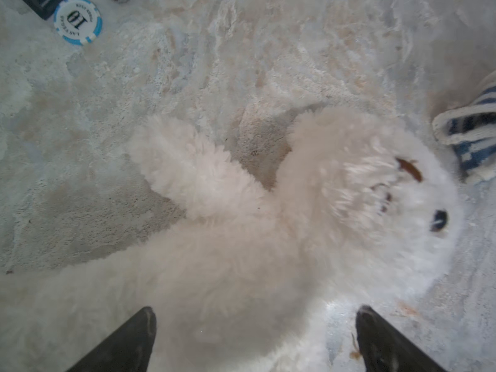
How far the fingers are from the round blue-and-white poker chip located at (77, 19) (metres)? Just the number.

0.274

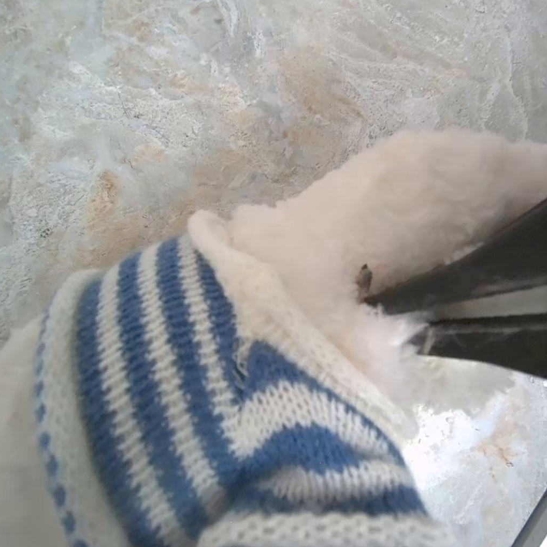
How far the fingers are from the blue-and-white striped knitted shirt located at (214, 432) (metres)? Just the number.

0.036

